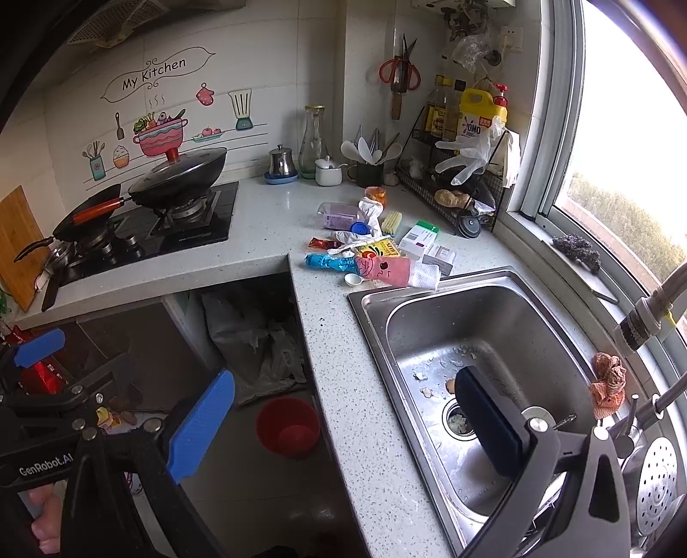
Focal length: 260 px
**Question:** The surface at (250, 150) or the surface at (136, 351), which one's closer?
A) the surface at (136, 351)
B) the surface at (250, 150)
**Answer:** A)

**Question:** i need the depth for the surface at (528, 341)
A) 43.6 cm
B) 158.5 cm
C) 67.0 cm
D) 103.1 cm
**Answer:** A)

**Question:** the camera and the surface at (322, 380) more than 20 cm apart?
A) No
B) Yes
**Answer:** B)

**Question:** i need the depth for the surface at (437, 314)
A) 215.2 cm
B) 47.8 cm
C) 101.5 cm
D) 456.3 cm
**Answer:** B)

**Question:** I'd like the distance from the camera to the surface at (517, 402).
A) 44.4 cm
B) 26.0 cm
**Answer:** A)

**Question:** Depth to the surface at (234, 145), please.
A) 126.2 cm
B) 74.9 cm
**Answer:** B)

